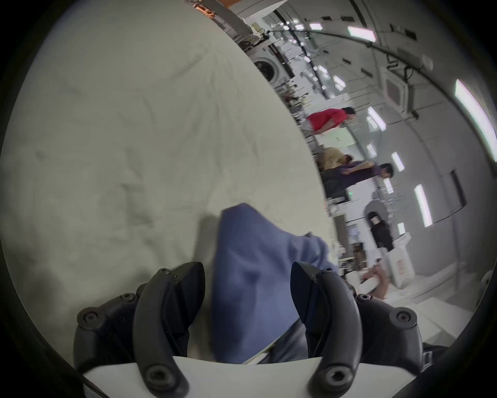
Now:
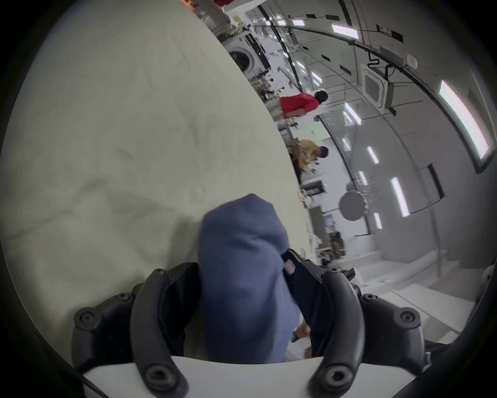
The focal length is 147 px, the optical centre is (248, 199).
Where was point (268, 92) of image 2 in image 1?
[293, 99]
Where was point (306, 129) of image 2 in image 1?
[331, 136]
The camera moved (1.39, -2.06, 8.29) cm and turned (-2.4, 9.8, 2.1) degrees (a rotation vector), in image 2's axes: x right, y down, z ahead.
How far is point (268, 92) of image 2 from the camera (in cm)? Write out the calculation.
Same point in image 1: (293, 99)
Lens distortion: too large to triangulate
Estimated depth ≈ 699.3 cm
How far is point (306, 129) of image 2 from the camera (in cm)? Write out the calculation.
Same point in image 1: (331, 136)
Lens distortion: too large to triangulate
Estimated depth ≈ 538.3 cm
